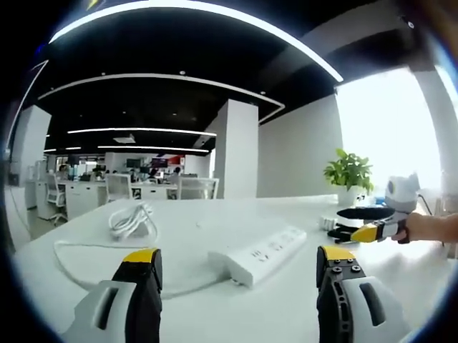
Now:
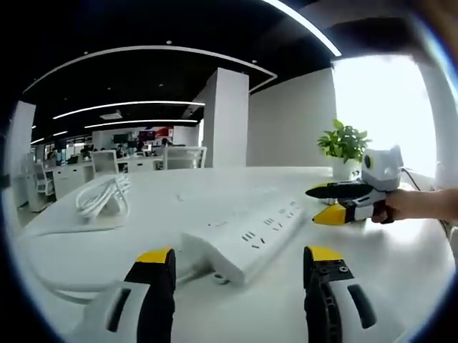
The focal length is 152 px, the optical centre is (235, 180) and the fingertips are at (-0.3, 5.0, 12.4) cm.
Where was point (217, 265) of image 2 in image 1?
[233, 272]
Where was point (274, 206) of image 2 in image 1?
[279, 233]
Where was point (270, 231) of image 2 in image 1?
[272, 251]
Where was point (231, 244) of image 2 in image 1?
[244, 257]
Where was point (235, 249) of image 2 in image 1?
[247, 261]
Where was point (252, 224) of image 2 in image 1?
[260, 245]
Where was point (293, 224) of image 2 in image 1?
[293, 246]
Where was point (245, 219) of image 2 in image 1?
[255, 243]
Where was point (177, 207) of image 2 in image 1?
[199, 233]
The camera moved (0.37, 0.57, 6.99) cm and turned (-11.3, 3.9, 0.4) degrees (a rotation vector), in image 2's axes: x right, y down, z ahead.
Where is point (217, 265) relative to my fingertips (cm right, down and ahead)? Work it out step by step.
Match in image 1: (233, 272)
Lens distortion: too large to triangulate
Depth by eye ≈ 12.9 cm
Right of the camera ≈ -1.8 cm
Down from the camera ≈ 8.2 cm
Offset = (right, down, depth) − fingertips = (-1.8, 8.2, 12.9) − (-0.3, 5.0, 12.4) = (-1.5, 3.2, 0.5) cm
Between the fingers? no
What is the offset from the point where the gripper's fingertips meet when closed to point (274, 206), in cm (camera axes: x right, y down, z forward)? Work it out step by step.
Match in image 1: (279, 233)
Lens distortion: small
Without the rotation = (279, 233) rotated by (11.3, -3.9, -0.4) degrees = (266, 200)
Parallax in x = 266 − 274 = -8 px, too small to triangulate
Depth by eye ≈ 23.6 cm
Right of the camera ≈ 6.2 cm
Down from the camera ≈ 4.3 cm
Offset = (right, down, depth) − fingertips = (6.2, 4.3, 23.6) − (-0.3, 5.0, 12.4) = (6.5, -0.7, 11.2) cm
Between the fingers? no
